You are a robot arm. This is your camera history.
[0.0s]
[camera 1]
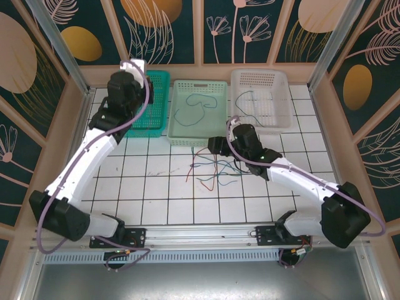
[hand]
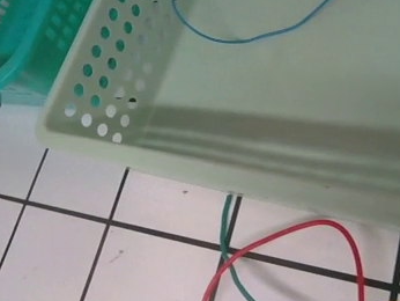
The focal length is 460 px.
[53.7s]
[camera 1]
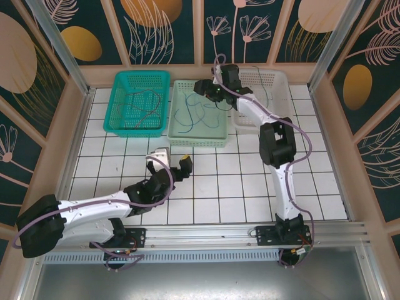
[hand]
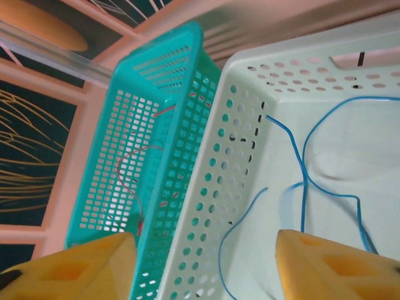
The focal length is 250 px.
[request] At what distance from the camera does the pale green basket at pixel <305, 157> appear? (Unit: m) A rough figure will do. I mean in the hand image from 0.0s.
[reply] 0.27
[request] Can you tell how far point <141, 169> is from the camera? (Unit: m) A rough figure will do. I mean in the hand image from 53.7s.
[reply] 0.47
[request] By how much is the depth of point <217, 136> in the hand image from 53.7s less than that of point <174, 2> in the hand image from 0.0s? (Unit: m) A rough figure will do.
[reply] 0.13
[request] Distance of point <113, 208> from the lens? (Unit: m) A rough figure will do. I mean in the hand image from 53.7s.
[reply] 0.45
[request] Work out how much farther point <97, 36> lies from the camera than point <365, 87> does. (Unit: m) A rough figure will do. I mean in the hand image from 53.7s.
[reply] 0.25
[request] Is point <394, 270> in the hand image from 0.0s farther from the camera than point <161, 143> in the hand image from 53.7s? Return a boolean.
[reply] False
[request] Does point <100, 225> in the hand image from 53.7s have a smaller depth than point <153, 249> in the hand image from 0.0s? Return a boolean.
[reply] False
